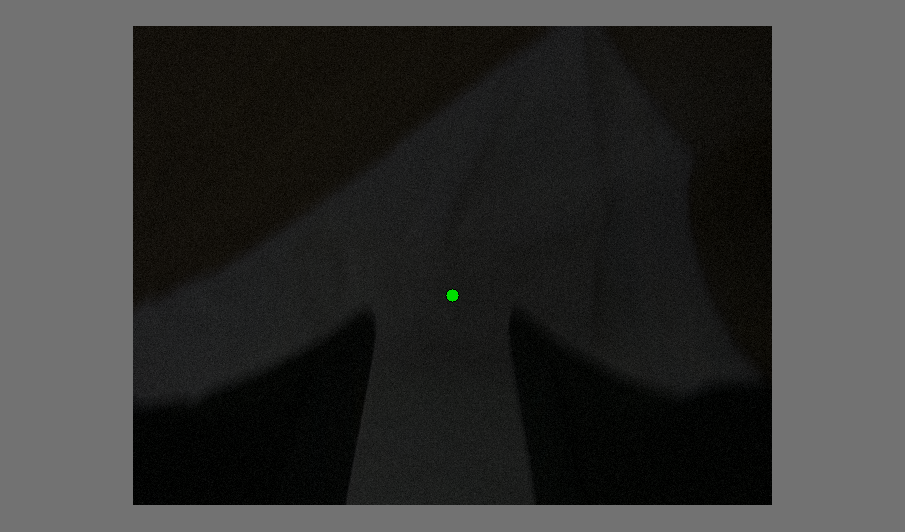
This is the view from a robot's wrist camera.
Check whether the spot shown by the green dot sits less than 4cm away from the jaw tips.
Nope.
